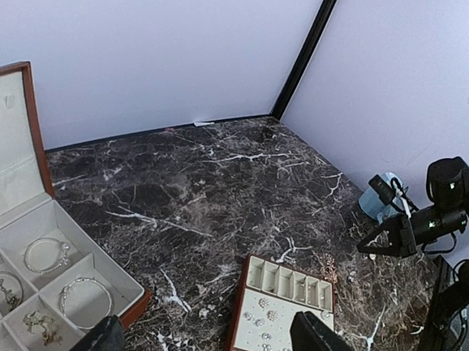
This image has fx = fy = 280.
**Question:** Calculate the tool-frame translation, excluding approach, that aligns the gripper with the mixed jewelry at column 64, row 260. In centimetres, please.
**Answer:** The gripper should go 17.9 centimetres to the left and 13.1 centimetres down.

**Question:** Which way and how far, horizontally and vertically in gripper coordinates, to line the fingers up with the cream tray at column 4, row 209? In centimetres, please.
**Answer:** To line the gripper up with the cream tray at column 4, row 209 in its own frame, it should move 24.1 centimetres to the left and 5.4 centimetres down.

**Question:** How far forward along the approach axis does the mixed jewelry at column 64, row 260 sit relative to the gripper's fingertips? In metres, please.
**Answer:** Close to 0.184 metres.

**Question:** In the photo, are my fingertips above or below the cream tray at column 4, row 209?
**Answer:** The fingertips appear below the cream tray at column 4, row 209 in the photo.

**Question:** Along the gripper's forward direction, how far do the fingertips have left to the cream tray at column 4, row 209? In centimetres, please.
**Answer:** 17.4 centimetres forward.

